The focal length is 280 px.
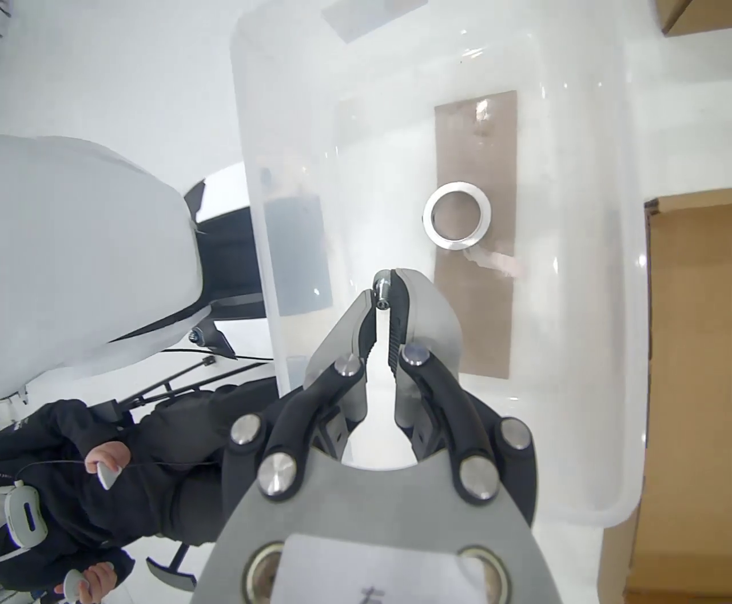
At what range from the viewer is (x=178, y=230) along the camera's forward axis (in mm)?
279

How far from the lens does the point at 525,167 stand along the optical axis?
0.195m

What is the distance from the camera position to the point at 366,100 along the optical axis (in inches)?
8.88

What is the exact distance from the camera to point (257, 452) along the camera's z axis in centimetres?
6.7

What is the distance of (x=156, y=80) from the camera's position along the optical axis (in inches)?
46.86

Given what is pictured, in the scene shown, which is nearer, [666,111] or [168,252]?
[666,111]

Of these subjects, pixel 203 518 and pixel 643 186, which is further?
pixel 203 518

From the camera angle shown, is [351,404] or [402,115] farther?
[402,115]

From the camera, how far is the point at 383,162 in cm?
23.0

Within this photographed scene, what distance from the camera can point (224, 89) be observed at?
1.080 meters

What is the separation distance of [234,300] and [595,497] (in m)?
0.834

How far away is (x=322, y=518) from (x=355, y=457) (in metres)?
0.267

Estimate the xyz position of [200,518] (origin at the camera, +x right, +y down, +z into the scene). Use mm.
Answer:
(-500, 650, 709)

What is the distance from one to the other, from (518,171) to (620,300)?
0.113 meters

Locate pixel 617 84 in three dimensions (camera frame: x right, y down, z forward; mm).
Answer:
(155, -132, 167)

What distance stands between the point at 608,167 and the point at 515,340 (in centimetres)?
13.3

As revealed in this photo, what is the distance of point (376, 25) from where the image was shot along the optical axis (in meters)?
0.169

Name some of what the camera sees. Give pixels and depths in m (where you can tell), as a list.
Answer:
- clear plastic bin (579, 436)
- small metal bolt (382, 288): 0.124 m
- silver ring (458, 215)
